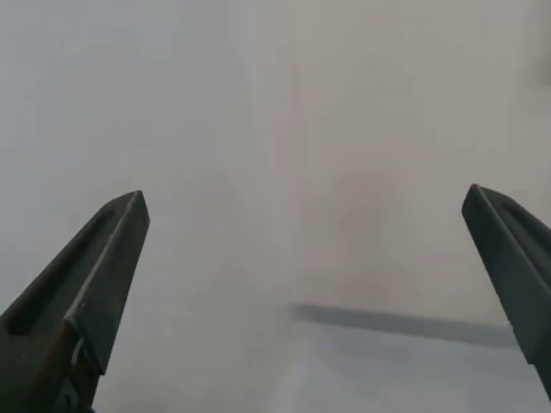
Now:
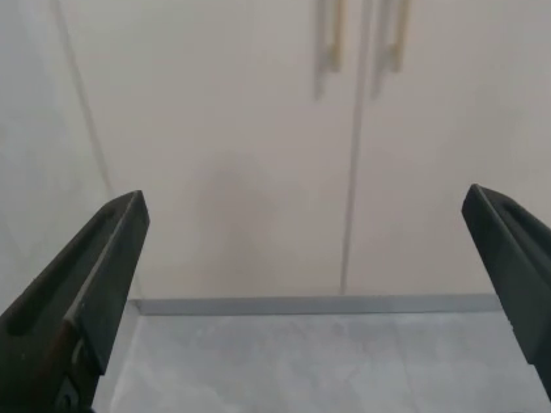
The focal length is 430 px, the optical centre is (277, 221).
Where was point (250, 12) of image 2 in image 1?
[473, 27]
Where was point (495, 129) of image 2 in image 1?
out of view
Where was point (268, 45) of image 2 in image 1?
[488, 59]
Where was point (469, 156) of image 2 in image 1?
out of view
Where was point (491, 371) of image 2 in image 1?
out of view
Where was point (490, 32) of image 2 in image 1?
out of view
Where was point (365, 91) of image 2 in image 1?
out of view
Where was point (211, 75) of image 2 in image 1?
[420, 90]
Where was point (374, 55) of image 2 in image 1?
out of view
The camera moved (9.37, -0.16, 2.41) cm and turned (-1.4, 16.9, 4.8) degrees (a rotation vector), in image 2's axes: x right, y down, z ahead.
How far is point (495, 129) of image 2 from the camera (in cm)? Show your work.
Same point in image 1: out of view, so can't triangulate
Depth by eye ≈ 64.2 cm
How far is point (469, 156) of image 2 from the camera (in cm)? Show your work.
Same point in image 1: out of view, so can't triangulate
Depth by eye ≈ 67.1 cm
